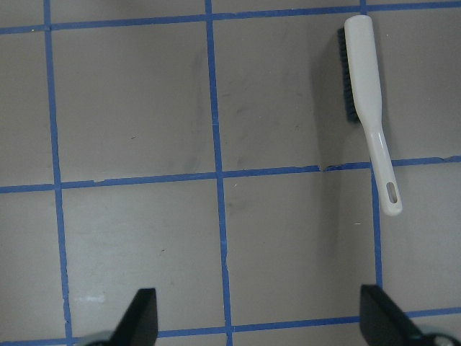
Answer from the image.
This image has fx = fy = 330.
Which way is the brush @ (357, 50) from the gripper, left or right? Right
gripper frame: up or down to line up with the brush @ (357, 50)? Up
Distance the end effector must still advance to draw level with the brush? Roughly 31.7cm
